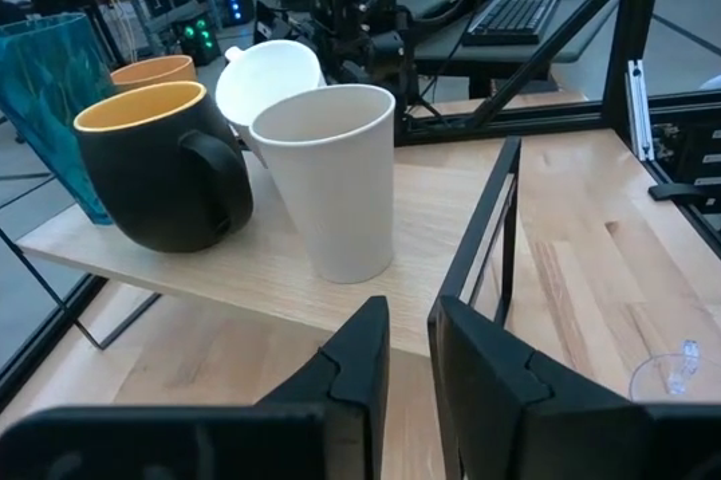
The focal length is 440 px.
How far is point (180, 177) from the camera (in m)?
0.280
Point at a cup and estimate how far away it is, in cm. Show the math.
Location: (333, 110)
Opposite edges: (322, 87), (322, 276)
Apparent size = 276 - 87 = 189 px
Real size ~ 11.9 cm
Distance from the camera = focal length * real size / apparent size = 440 * 11.9 / 189 = 27.7 cm
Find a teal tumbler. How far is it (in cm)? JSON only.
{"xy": [31, 59], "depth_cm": 30.4}
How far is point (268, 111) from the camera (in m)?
0.253
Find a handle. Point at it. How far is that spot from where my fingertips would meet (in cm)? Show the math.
Where the fingertips would meet: at (413, 319), depth ~ 11.0 cm
Handle: at (228, 184), depth ~ 27.4 cm
Ahead = object depth - fingertip depth = 27.4 - 11.0 = 16.4 cm
Right of the fingertips ~ -10.2 cm
Down from the fingertips ~ -5.6 cm
Distance = sqrt(ahead**2 + right**2 + down**2) = sqrt(16.4**2 + (-10.2)**2 + (-5.6)**2) = 20.1 cm
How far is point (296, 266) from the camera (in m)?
0.308
